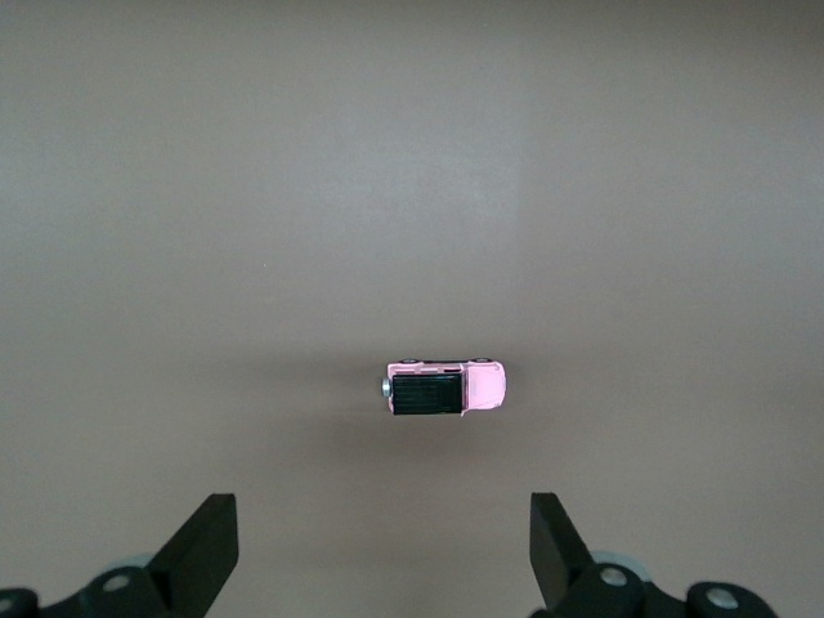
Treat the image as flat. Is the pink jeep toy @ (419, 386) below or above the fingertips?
above

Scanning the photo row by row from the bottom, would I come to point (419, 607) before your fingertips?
yes

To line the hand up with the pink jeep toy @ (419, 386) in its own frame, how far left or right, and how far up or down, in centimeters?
right by 1.3 cm; down by 4.1 cm

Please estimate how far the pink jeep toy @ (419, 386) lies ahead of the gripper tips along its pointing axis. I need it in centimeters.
33.8 cm

